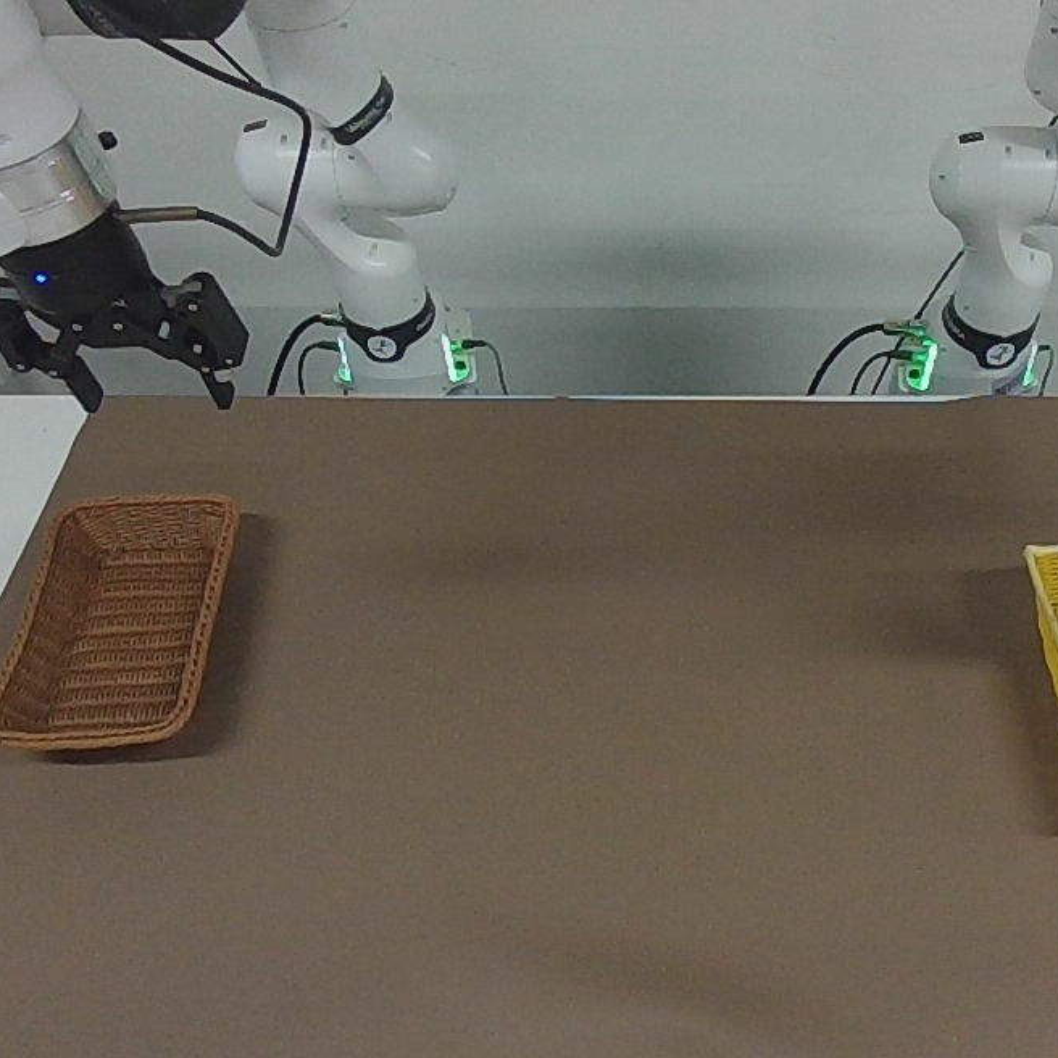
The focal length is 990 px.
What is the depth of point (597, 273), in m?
1.844
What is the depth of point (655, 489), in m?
1.164
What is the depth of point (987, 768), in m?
0.954
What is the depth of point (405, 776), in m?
0.944
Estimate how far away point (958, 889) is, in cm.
88.4
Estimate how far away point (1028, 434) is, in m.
1.209
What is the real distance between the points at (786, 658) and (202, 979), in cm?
60.4
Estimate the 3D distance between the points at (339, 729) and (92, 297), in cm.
50.3
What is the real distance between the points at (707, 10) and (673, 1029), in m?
1.388
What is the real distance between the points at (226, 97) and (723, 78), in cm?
78.5
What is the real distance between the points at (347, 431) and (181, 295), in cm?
60.7
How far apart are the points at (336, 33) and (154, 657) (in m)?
0.650
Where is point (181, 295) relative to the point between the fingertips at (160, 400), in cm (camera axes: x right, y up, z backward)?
5.6, 5.0, 8.4
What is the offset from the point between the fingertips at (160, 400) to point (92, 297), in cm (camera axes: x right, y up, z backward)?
2.4, 3.7, 12.4
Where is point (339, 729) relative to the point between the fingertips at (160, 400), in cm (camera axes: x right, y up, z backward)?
3.6, -27.3, -27.1
